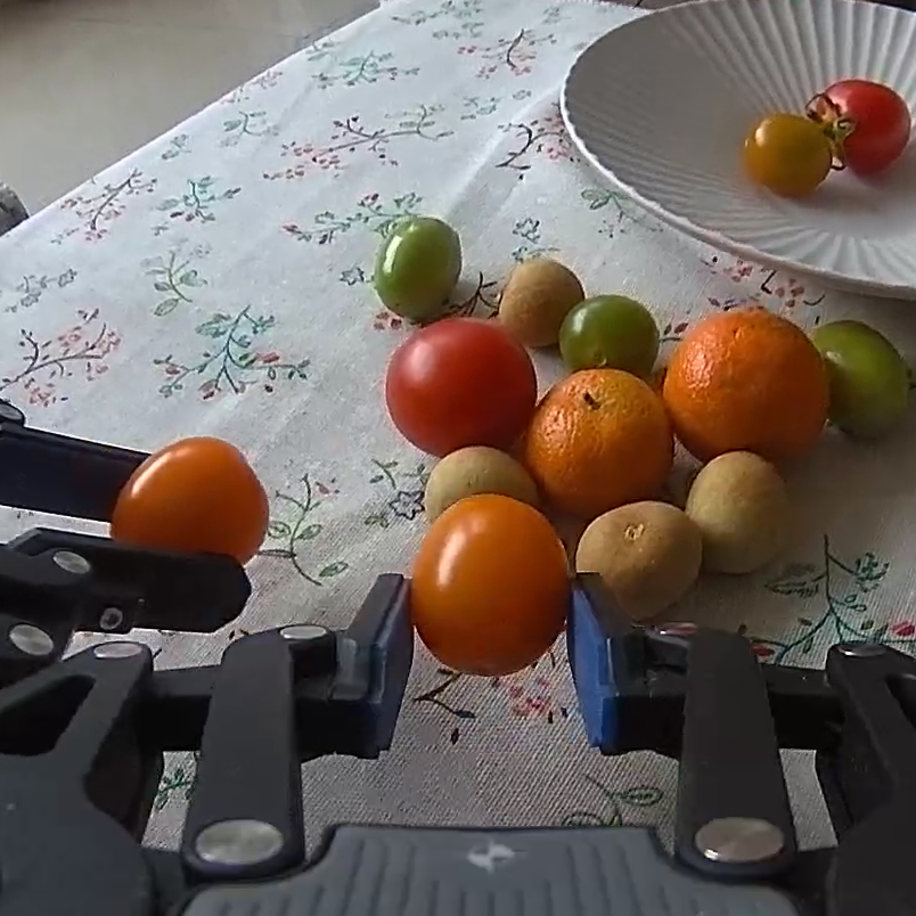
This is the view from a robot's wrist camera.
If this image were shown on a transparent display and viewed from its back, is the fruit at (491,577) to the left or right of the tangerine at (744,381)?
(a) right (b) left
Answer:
a
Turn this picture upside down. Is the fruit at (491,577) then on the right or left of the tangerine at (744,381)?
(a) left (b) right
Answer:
b
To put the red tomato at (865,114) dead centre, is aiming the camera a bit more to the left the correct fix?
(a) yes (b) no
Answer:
b
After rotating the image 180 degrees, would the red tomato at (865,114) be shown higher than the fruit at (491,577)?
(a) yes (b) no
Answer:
b
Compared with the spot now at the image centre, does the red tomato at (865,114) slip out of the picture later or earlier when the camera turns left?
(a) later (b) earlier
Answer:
b
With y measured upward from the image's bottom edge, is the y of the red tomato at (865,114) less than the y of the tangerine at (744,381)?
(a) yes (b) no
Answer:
b
